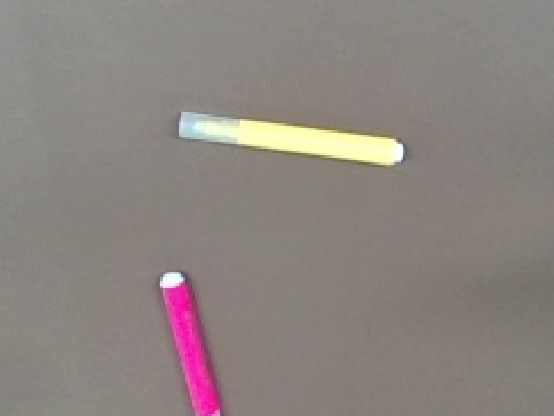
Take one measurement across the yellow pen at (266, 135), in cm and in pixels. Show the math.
Real size ≈ 13.4 cm
Endpoints: (179, 123), (403, 154)
Apparent size = √((403 − 179)² + (154 − 123)²) = 226 px
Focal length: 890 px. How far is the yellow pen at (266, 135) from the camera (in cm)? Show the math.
Distance = focal length × real size ÷ apparent size = 890 × 13.4 ÷ 226 = 52.8 cm
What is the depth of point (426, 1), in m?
0.505
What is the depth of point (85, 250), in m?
0.552
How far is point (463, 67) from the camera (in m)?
0.515
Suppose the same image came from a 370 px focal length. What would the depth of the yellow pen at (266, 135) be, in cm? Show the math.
Distance = focal length × real size ÷ apparent size = 370 × 13.4 ÷ 226 = 21.9 cm
